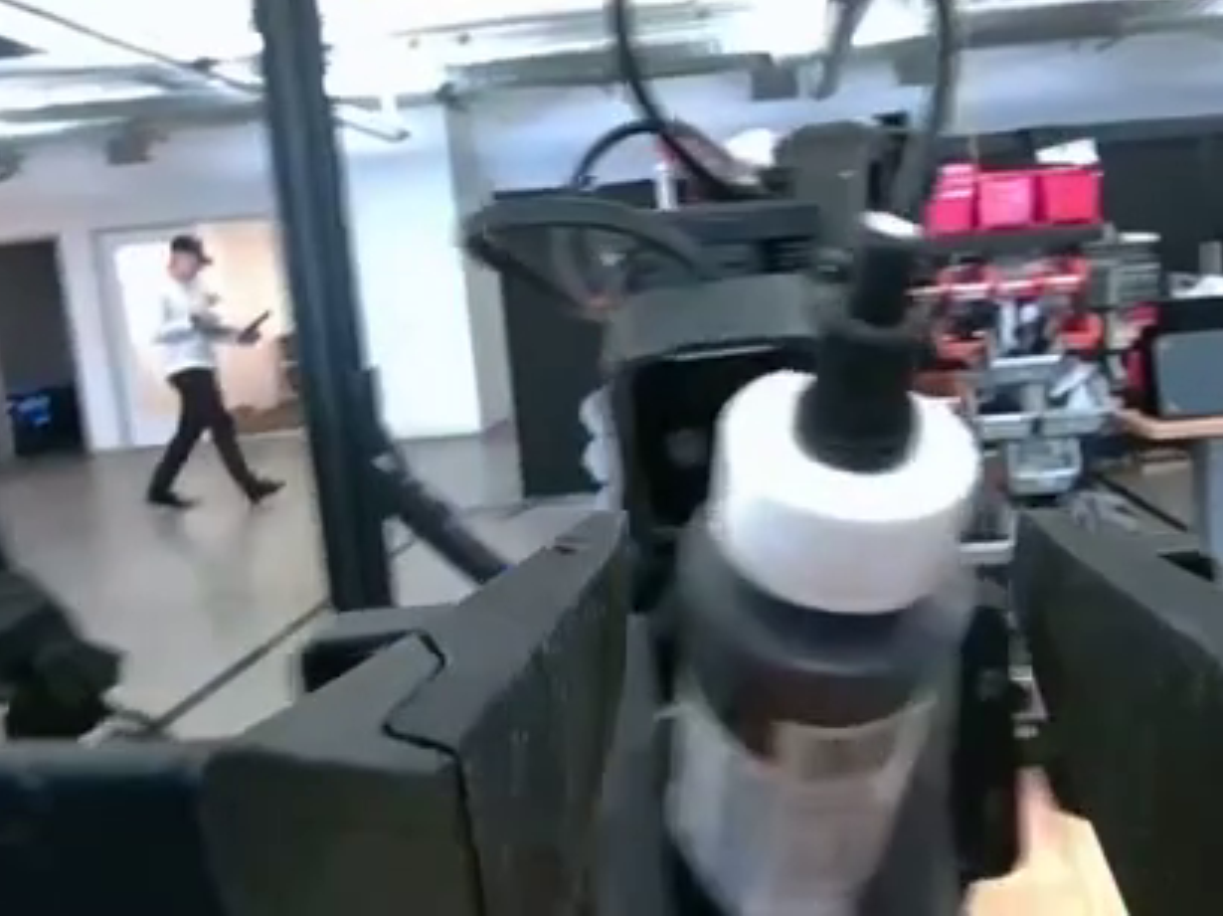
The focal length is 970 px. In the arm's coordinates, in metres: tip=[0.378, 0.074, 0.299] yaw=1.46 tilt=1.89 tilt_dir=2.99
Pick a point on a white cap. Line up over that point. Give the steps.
White cap: at (836, 538)
Spot straight below the gripper: (823, 550)
Error right in the image: about 0.001 m
Error up in the image: about -0.007 m
Image right, in the arm's axes = (cos(yaw), sin(yaw)) = (cos(1.46), sin(1.46)) = (0.111, 0.994)
Image up, in the arm's axes = (-sin(yaw), cos(yaw)) = (-0.994, 0.111)
Move = error right * image right + error up * image up = 0.001 * (0.111, 0.994) + (-0.007) * (-0.994, 0.111) = (0.007, 0.000) m
Target = tip + move = (0.378, 0.074) + (0.007, 0.000) = (0.385, 0.074) m
Length of the move = sqrt(0.007^2 + 0.000^2) = 0.007 m
Already lined up (within 0.02 m)? 0.007 < 0.02, so yes
